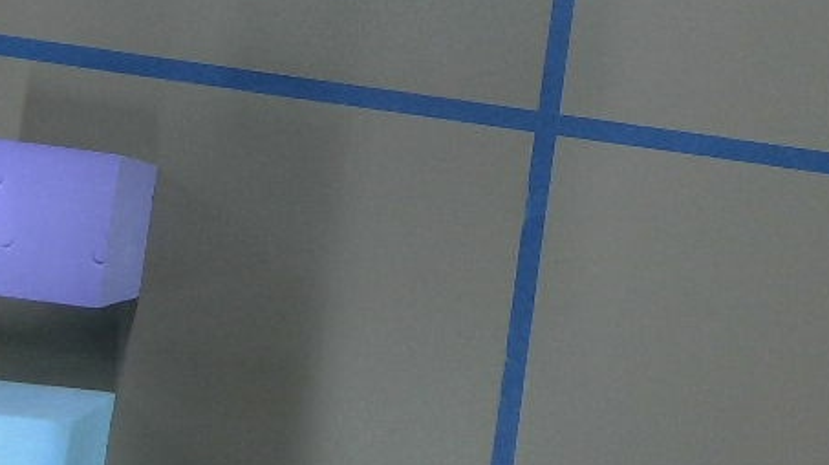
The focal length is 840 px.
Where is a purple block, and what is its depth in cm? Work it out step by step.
Position in the image: (52, 216)
Edges: (40, 299), (62, 147)
Span in pixels = sqrt((62 - 40)^2 + (299 - 147)^2) = 154 px
True span: about 6.0 cm
Depth = focal length * true span / span in pixels = 840 * 6.0 / 154 = 32.7 cm
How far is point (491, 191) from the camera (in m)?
0.389
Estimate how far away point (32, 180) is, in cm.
33.2
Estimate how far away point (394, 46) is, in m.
0.396
